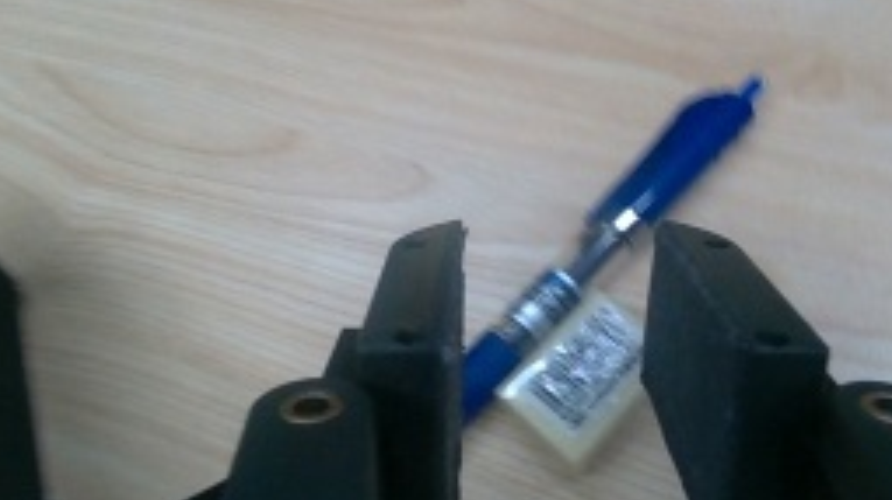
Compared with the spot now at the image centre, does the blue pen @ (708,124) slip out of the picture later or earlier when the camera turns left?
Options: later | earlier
earlier
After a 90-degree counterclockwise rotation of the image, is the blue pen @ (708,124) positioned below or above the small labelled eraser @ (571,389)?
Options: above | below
above
